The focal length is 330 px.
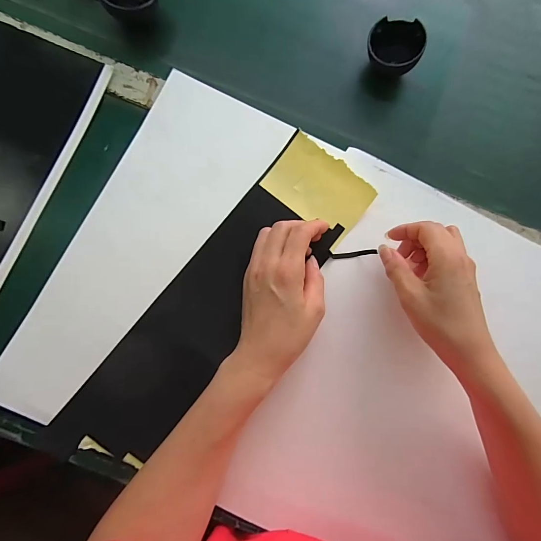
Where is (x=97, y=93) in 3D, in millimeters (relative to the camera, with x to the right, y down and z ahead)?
(-180, -187, 370)

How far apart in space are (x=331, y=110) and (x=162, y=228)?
23.7 centimetres

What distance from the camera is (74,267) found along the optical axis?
0.35 metres

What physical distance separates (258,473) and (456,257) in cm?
27.3

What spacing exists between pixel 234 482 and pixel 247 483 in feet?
0.04

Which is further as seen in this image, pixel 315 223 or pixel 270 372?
pixel 315 223

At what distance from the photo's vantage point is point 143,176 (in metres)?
0.37

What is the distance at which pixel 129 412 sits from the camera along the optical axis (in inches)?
12.90

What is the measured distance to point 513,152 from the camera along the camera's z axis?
35.7cm

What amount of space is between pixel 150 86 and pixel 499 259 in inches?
17.08

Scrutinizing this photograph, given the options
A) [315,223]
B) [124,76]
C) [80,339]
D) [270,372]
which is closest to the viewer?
[270,372]

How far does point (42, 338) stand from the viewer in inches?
13.17

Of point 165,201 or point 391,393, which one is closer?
point 391,393

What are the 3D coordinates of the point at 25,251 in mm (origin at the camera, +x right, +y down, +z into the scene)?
(-238, -19, 351)

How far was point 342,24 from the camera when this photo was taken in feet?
1.26

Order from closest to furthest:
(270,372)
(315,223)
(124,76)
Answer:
(270,372) < (315,223) < (124,76)

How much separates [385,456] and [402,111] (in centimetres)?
39.0

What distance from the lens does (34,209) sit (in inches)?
13.97

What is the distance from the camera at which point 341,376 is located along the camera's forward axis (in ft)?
1.15

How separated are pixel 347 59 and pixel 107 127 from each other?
0.28 m

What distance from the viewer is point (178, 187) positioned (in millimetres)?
379

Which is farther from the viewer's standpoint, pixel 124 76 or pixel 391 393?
pixel 124 76

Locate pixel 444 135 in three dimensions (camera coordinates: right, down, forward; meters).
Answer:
(0.204, -0.157, 0.368)
